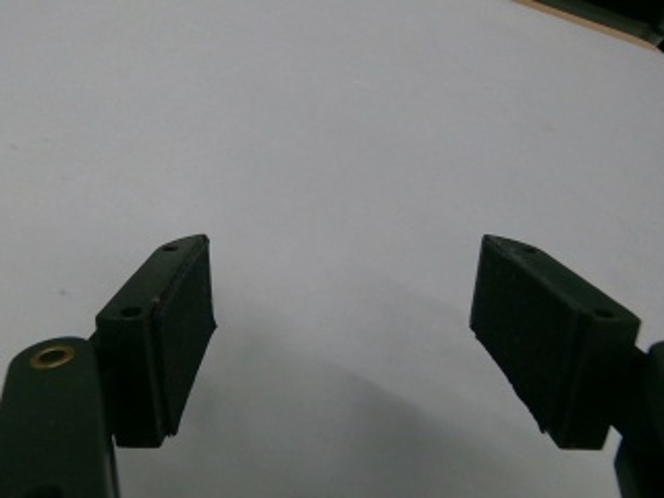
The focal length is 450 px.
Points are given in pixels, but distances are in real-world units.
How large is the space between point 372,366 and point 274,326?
0.028 m

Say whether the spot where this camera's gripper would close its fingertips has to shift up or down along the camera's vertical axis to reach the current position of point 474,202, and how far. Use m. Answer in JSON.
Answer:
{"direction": "up", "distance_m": 0.024}

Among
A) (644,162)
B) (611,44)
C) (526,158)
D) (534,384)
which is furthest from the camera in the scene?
(611,44)

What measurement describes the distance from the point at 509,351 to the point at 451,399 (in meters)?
0.040

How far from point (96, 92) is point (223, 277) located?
0.096m

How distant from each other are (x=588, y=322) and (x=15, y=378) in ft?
0.266

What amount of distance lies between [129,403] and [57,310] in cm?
5.8

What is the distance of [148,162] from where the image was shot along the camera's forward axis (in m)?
0.149

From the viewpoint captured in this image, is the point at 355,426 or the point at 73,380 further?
the point at 355,426

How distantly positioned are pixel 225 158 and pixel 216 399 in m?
0.087

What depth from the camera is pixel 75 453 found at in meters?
0.047

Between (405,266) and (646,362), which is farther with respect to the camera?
(405,266)

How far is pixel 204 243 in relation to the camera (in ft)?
0.302

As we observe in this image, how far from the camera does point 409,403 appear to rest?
11.8 cm

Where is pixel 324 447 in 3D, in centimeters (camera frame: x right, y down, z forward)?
(-0.2, 4.6, 10.6)

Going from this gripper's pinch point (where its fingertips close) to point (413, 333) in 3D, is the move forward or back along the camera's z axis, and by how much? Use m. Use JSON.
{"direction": "forward", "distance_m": 0.019}

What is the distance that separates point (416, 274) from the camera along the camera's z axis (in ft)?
0.480

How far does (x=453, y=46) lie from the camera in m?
0.262

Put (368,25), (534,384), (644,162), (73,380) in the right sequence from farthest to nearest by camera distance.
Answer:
(368,25) → (644,162) → (534,384) → (73,380)

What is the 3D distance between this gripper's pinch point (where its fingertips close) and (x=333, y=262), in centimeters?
2.9

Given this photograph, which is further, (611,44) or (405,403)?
(611,44)

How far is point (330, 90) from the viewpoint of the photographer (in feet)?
0.666

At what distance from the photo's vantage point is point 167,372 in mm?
69

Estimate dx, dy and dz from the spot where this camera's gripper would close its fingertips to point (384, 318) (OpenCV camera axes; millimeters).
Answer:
(13, 14, 20)

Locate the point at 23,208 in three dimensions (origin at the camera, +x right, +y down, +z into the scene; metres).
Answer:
(-0.090, -0.012, 0.126)

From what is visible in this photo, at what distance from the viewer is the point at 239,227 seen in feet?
0.463

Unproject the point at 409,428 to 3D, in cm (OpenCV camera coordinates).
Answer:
(1.9, 4.5, 11.4)
